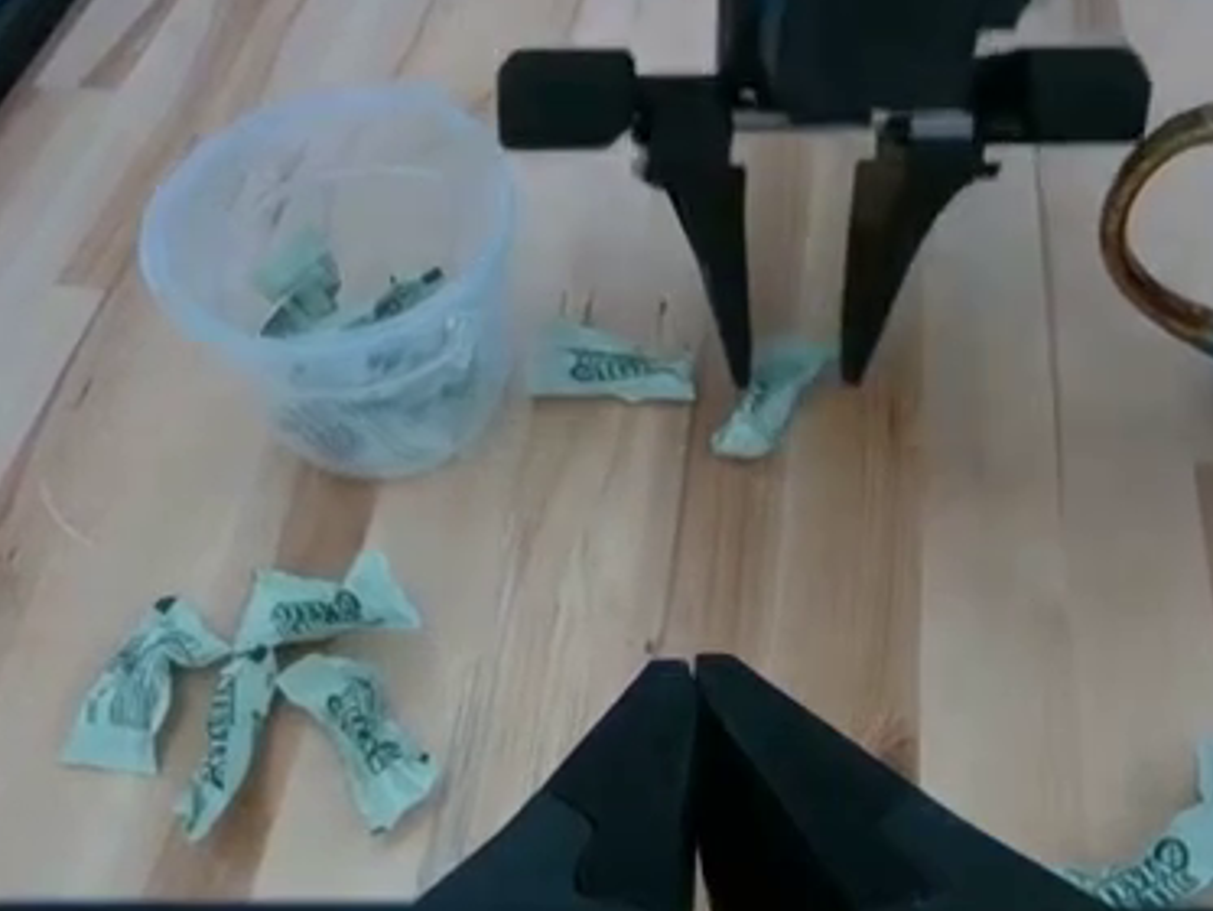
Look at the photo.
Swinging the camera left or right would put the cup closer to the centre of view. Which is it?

left

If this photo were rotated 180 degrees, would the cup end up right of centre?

yes

